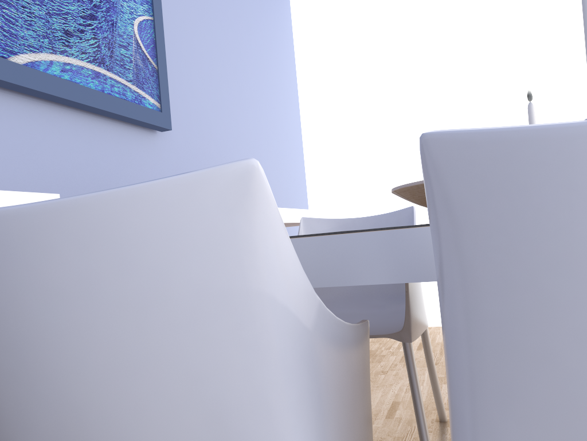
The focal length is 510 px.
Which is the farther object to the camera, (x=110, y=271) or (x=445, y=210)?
(x=110, y=271)

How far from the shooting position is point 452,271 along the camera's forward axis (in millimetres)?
398

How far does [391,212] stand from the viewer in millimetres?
1903

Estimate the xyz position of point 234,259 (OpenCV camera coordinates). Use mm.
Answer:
(-51, 34, 443)

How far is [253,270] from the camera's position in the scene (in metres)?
0.45

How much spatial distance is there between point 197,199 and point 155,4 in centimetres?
188

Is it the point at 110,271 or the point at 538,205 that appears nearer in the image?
the point at 538,205

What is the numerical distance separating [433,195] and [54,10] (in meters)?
1.53

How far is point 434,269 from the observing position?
2.03 ft

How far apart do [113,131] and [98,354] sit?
5.01 feet

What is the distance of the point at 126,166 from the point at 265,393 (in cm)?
158

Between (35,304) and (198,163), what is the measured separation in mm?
1968

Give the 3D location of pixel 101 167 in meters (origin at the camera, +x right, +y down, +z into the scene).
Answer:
(-0.66, -0.18, 1.76)

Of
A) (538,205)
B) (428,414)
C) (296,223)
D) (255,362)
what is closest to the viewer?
(538,205)

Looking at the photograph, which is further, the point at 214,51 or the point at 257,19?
the point at 257,19

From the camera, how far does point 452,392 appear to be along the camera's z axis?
0.43 metres

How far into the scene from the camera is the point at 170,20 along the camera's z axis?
89.4 inches

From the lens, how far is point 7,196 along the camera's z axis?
857mm

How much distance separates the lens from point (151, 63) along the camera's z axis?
1.98 meters

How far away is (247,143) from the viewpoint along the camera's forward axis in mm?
2932

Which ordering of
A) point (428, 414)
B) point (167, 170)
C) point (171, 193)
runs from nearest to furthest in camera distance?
1. point (171, 193)
2. point (428, 414)
3. point (167, 170)

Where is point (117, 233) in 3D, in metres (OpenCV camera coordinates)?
(-0.15, 0.01, 0.43)

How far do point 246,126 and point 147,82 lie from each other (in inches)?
41.3
